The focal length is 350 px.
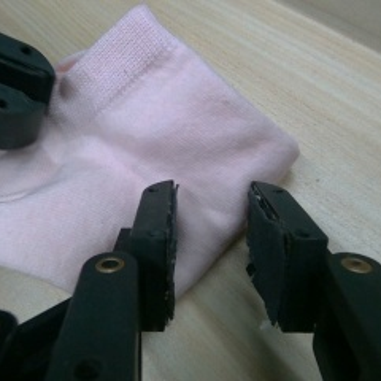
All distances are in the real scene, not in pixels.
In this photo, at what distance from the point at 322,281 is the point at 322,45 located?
0.112 m

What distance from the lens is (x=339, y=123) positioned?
12.6 centimetres

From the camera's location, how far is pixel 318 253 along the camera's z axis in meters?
0.067

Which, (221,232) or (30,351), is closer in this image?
(30,351)

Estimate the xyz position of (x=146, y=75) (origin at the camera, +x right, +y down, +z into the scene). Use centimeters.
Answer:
(-1.3, -3.3, 9.8)

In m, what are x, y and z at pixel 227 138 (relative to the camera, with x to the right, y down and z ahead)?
(0.010, -0.014, 0.092)

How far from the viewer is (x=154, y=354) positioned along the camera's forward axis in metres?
0.103

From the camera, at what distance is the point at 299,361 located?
0.097 metres

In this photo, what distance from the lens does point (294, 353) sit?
9.8 centimetres

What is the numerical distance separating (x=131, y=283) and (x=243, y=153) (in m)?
0.050

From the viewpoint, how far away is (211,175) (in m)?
0.095

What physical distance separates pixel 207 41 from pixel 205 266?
0.331ft

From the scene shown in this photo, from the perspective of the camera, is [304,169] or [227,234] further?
[304,169]

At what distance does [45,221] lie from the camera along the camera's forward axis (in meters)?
0.089

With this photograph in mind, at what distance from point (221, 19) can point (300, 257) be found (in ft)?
0.416

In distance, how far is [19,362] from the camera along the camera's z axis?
5.2 cm

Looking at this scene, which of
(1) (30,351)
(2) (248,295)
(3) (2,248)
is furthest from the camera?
(2) (248,295)

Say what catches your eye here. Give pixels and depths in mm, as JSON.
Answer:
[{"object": "sock", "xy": [164, 125], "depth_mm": 95}]
